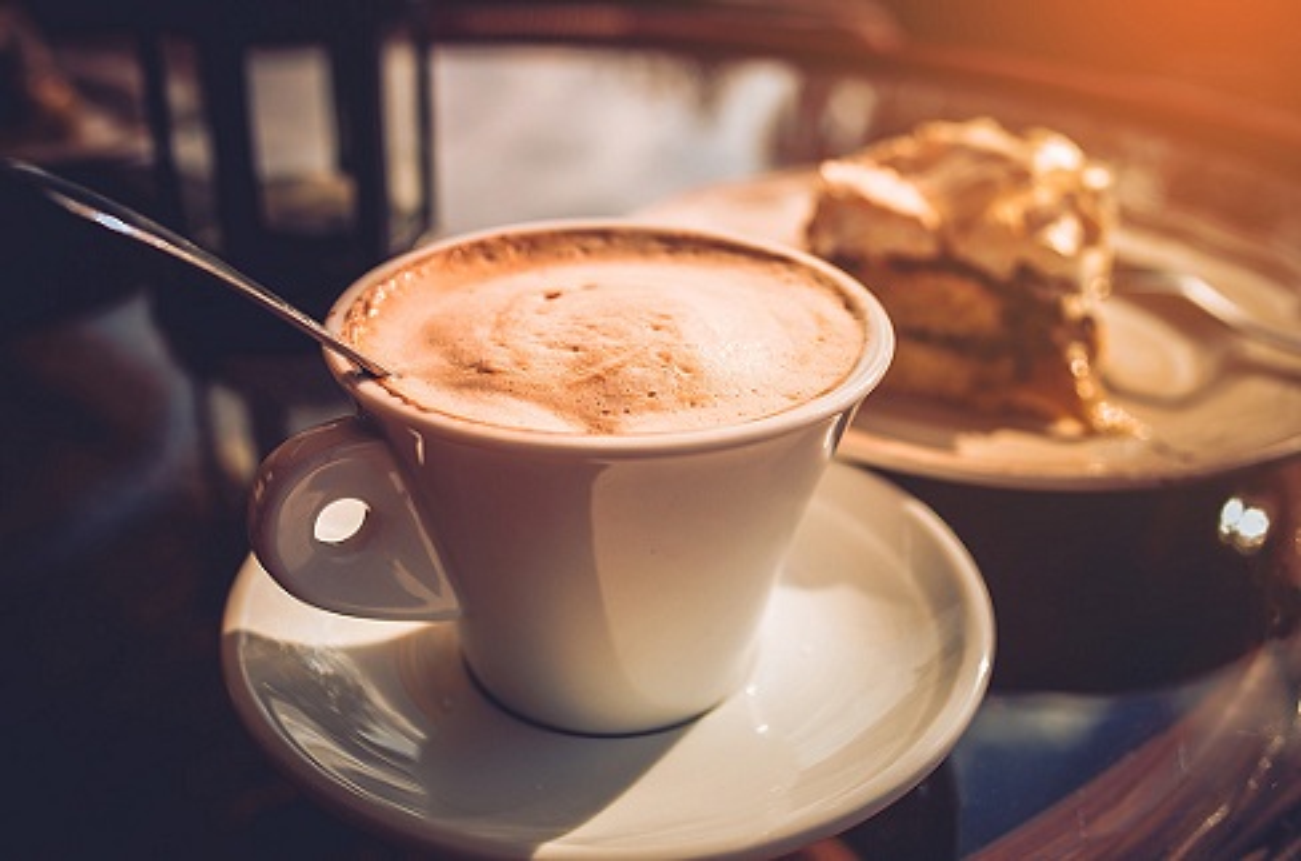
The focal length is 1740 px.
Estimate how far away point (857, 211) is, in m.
0.48
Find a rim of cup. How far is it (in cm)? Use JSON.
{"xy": [627, 443], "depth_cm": 25.6}
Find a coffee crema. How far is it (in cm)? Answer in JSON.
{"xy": [609, 331], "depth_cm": 28.7}
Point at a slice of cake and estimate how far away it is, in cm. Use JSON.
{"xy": [979, 262], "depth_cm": 48.2}
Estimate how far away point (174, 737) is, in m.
0.29
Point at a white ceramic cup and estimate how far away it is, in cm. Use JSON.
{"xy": [561, 526], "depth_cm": 27.0}
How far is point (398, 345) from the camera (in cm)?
28.8
